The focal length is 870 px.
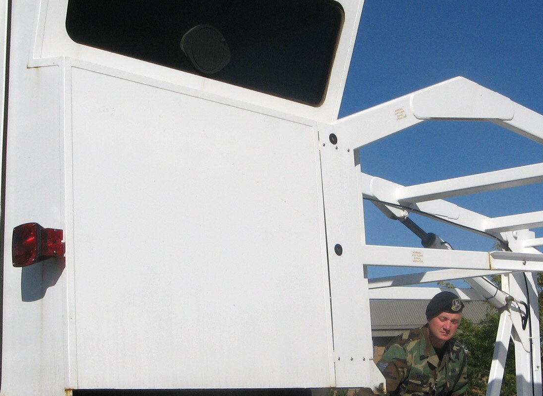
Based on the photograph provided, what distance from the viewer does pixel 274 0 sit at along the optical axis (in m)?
4.15

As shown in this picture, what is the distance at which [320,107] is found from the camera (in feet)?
14.0

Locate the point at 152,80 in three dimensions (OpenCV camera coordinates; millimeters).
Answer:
(-487, -481, 3613)

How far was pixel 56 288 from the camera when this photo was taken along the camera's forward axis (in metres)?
3.14

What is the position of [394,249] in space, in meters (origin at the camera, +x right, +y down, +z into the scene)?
(0.60, 0.25, 4.26)

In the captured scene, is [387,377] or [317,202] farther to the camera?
[387,377]

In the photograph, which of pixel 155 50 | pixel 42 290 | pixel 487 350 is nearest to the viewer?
pixel 42 290

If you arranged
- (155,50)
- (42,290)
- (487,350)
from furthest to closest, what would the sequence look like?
(487,350) → (155,50) → (42,290)

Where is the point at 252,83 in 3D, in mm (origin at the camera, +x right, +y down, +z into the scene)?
(-88, -522, 4017)

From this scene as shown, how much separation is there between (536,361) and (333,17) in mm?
3747

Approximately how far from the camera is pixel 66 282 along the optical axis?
3.12 m

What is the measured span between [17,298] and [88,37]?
111cm

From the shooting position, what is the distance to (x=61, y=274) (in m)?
3.14

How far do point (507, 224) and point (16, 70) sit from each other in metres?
4.49

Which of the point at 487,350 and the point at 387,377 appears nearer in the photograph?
the point at 387,377

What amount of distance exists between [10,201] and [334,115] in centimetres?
166

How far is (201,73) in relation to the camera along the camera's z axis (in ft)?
12.7

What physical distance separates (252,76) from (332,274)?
0.98 m

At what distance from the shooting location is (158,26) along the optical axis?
12.5ft

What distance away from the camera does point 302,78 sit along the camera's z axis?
4.22 metres

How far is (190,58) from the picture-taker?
3.85 m

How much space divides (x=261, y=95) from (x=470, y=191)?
8.45 feet

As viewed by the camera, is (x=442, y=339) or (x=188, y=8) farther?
(x=442, y=339)
